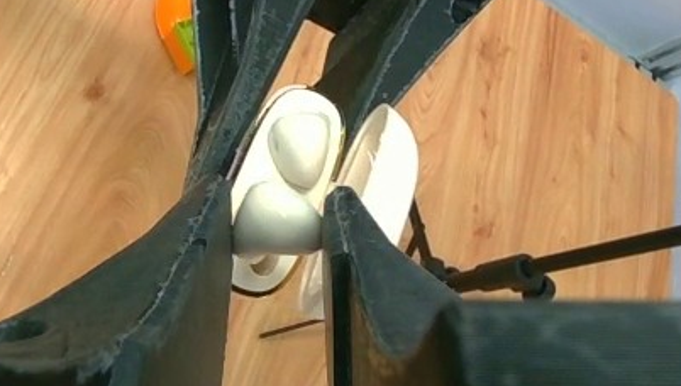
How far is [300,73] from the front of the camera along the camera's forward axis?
0.584m

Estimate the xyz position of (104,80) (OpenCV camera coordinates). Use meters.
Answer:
(-0.167, -0.080, 0.501)

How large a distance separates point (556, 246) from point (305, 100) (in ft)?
1.854

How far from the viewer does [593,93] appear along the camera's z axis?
78.7 cm

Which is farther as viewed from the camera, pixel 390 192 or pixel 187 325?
pixel 390 192

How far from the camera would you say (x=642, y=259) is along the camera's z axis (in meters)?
0.759

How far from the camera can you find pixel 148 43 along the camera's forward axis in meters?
0.526

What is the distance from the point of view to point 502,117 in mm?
704

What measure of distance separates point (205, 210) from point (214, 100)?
72mm

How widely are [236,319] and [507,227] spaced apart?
0.278m

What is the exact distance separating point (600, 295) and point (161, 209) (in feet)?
1.423

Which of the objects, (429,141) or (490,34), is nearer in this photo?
(429,141)

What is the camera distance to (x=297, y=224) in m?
0.139

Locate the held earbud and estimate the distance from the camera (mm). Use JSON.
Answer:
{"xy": [270, 210], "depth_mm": 139}

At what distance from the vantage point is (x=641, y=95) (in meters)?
0.830

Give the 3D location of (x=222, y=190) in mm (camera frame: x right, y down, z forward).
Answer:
(-24, -1, 146)

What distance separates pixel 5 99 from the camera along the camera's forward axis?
0.462 metres

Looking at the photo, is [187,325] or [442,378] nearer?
[442,378]
